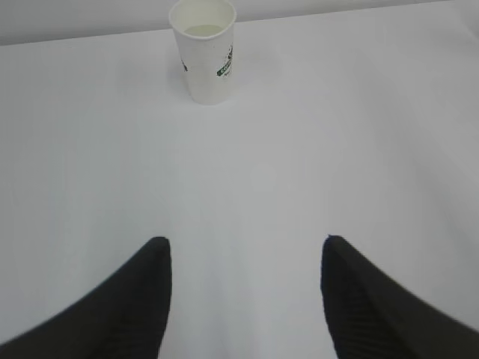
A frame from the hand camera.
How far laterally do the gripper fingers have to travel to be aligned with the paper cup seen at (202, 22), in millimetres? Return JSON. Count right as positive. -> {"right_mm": -53}
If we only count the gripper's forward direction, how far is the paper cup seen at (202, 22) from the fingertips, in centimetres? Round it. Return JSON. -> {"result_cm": 41}
